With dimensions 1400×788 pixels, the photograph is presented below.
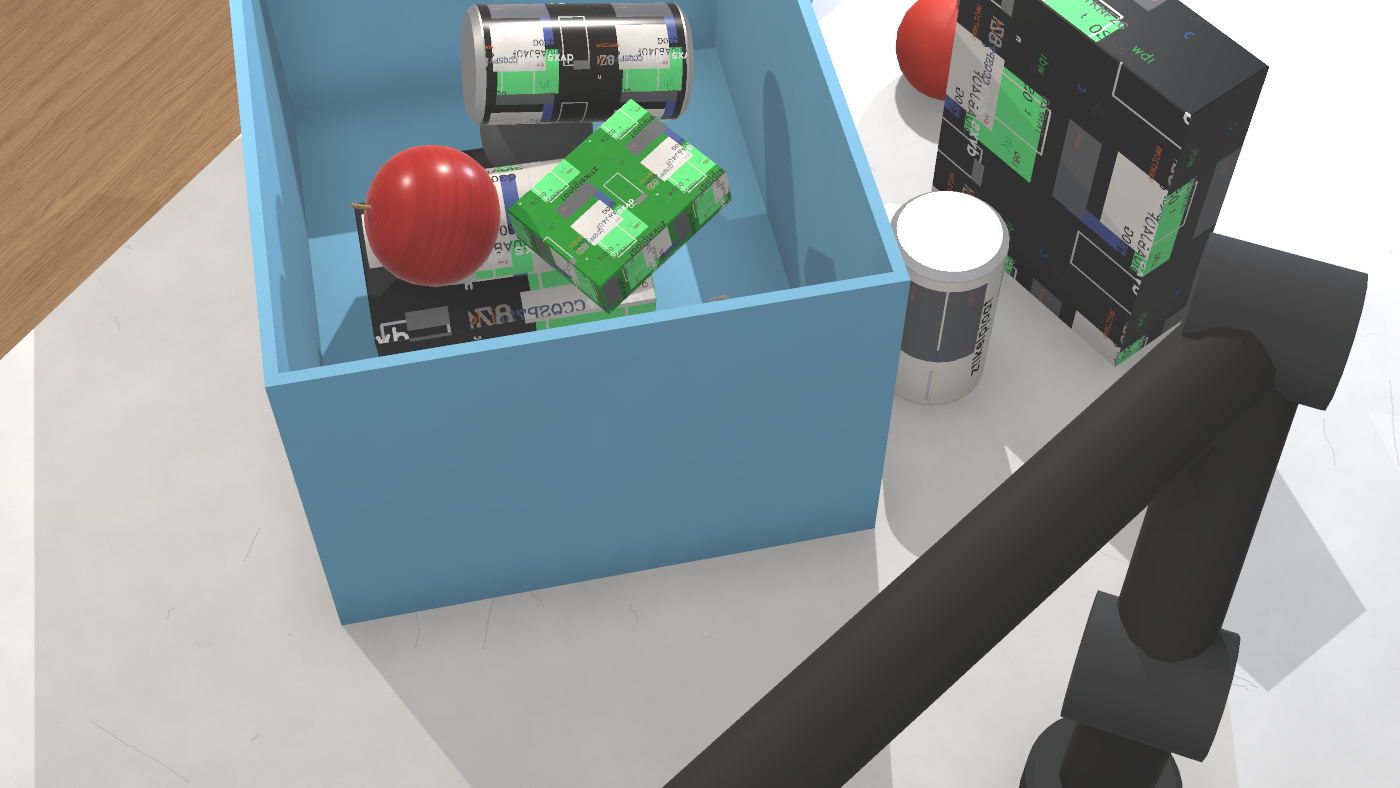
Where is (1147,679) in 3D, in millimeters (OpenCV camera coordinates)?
(193, 123, 804)

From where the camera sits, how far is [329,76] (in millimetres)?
1219

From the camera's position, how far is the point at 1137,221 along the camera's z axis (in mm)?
1022

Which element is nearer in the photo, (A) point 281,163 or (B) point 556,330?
(B) point 556,330

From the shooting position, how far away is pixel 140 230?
3.865 feet

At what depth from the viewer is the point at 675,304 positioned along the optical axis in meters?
1.139

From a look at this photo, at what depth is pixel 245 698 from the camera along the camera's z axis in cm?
98.6

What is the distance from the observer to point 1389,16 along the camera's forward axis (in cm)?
129.3

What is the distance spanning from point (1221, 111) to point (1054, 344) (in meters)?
0.207

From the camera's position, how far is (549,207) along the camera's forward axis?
977 millimetres

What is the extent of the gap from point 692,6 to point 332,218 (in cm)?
27.7

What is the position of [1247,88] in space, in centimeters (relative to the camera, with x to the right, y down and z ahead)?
(28.4, -15.8, 96.4)

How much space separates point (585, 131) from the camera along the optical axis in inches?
42.83

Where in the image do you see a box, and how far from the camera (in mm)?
[620,205], 972 mm

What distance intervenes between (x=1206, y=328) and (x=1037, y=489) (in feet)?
0.324

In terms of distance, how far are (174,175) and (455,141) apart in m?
1.064

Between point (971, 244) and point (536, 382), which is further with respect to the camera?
point (971, 244)
